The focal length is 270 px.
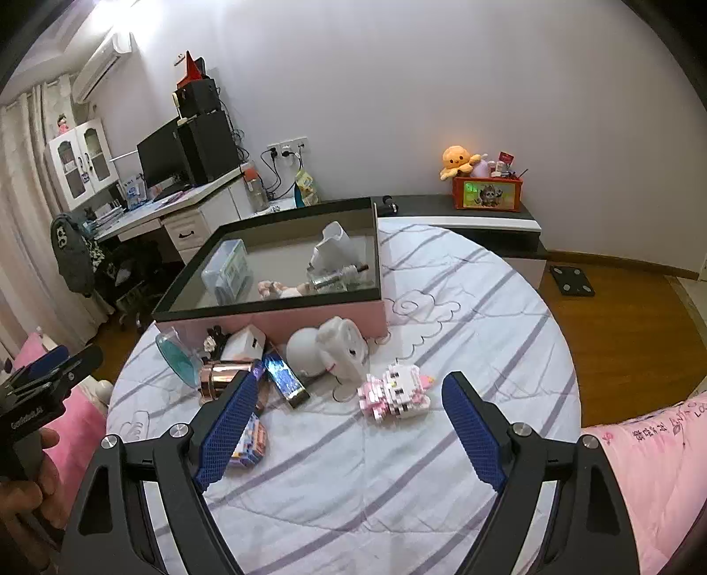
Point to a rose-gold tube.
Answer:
(225, 373)

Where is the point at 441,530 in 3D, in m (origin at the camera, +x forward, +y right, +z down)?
(0.121, 0.059, 0.144)

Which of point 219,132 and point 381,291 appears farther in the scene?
point 219,132

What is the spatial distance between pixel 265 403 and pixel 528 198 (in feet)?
5.00

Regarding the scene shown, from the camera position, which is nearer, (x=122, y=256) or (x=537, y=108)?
(x=537, y=108)

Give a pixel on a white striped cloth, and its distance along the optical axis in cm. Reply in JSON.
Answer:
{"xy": [442, 318], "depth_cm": 26.1}

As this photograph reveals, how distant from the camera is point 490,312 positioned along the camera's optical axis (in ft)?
0.83

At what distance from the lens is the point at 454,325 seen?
0.821 ft

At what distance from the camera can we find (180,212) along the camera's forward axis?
104.9 cm

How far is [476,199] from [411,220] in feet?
1.07

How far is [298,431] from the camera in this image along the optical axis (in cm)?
20.0

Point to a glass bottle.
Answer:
(331,279)

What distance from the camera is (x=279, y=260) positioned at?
15.71 inches

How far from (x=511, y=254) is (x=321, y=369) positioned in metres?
1.09

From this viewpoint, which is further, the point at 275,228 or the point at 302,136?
the point at 302,136

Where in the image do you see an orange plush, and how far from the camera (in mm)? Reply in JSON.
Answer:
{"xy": [459, 161], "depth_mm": 996}

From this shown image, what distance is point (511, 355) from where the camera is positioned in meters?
0.21

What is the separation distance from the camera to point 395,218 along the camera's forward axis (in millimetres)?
1111

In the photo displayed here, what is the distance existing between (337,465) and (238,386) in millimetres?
122

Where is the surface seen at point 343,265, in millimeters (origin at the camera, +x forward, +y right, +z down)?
(336, -6, -47)

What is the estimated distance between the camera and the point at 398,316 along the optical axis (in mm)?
276

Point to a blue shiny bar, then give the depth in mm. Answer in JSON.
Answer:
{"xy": [285, 380], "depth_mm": 227}

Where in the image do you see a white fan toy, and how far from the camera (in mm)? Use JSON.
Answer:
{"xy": [329, 349], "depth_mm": 212}
